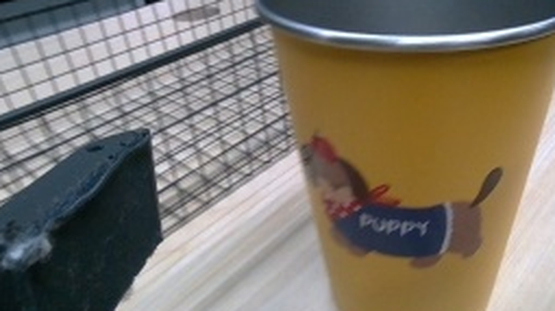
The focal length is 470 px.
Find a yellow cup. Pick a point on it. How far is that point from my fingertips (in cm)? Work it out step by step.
Where the fingertips would meet: pixel (380, 146), depth ~ 11.4 cm
Yellow cup: pixel (421, 148), depth ~ 10.7 cm
Forward = object depth - fingertip depth = 10.7 - 11.4 = -0.7 cm
Right of the fingertips ~ 0.9 cm
Down from the fingertips ~ 0.0 cm
Straight-line distance = sqrt(forward**2 + right**2 + down**2) = sqrt((-0.7)**2 + 0.9**2 + 0.0**2) = 1.1 cm
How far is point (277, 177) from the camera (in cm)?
24.2
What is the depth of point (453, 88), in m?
0.098
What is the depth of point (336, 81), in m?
0.104
